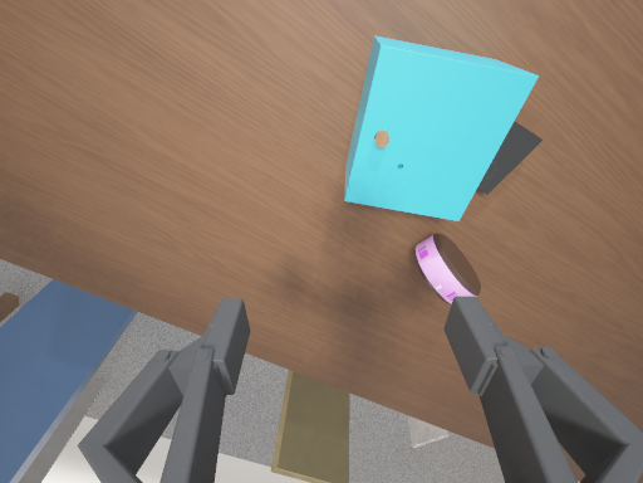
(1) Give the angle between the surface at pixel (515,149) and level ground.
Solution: Roughly 0°
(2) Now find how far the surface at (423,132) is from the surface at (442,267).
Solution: Roughly 15 cm
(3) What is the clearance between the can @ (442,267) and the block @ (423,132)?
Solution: Roughly 5 cm
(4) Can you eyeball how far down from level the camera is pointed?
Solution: Roughly 51°
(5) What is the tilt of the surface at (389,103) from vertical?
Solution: Roughly 90°
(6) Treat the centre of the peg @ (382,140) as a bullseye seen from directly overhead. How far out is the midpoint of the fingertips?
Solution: Roughly 4 cm
